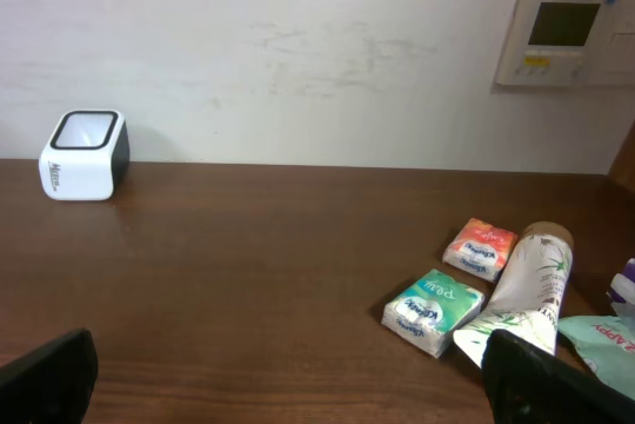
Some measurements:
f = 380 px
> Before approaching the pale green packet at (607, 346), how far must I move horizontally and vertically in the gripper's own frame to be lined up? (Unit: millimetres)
Right 241 millimetres; down 139 millimetres.
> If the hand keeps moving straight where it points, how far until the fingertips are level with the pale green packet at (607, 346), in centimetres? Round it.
14 centimetres.
